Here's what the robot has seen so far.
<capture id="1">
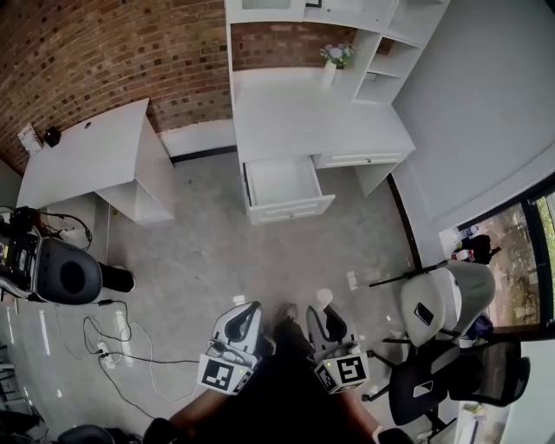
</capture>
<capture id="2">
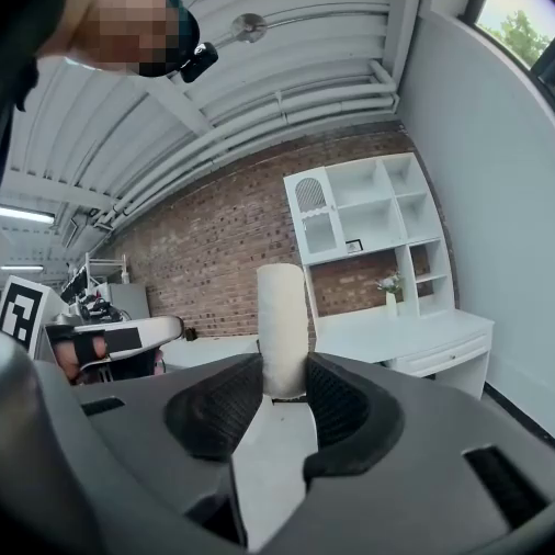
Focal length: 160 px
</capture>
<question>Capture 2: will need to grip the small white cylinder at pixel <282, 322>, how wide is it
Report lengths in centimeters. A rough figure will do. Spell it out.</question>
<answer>Three centimetres.</answer>
